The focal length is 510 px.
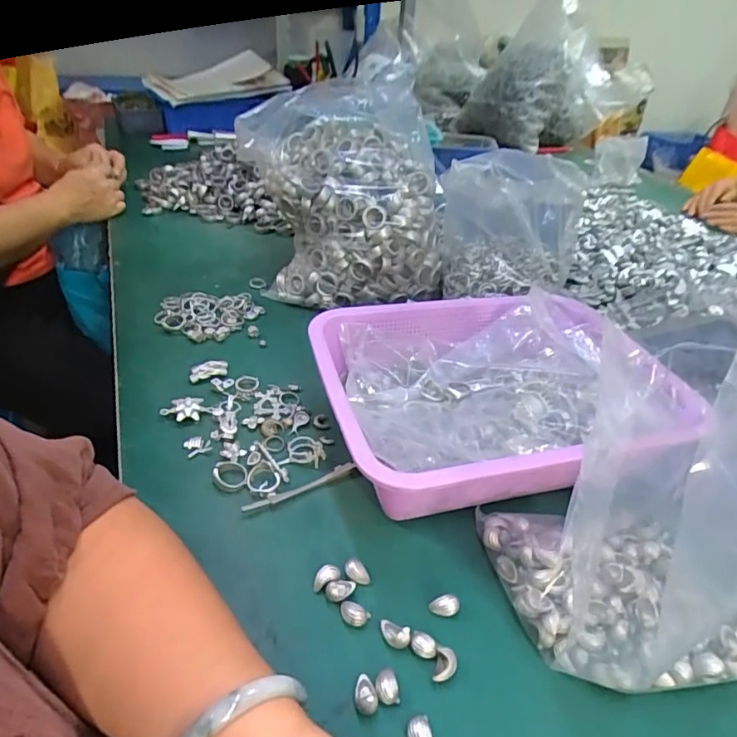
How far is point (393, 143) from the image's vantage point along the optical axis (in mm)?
571

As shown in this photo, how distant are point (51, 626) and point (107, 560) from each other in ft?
0.119

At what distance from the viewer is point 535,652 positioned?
1.068 feet

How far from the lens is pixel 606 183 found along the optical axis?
1.129 meters

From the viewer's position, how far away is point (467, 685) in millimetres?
305

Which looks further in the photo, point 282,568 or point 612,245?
point 612,245

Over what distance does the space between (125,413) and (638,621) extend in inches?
16.71

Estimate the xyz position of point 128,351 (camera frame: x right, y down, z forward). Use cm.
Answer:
(-24.8, -1.8, 52.6)

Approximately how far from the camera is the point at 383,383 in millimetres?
480

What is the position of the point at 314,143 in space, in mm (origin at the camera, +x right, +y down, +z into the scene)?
(-62, -256, 581)

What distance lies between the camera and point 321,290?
2.012 ft

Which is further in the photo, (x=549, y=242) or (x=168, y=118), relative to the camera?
(x=168, y=118)

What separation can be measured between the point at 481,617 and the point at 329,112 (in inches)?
20.97

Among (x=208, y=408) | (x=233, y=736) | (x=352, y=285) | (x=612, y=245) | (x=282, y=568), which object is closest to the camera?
(x=233, y=736)

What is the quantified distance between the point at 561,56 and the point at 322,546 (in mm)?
1406

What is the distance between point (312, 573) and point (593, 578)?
18.6 centimetres

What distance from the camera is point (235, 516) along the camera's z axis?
1.255 ft

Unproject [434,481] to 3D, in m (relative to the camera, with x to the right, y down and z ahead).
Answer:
(0.042, 0.072, 0.324)

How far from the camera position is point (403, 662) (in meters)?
0.311

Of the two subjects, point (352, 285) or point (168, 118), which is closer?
point (352, 285)

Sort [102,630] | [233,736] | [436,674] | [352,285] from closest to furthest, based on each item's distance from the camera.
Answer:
1. [233,736]
2. [102,630]
3. [436,674]
4. [352,285]

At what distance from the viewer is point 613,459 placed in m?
0.357

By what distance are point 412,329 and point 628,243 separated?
1.772 feet
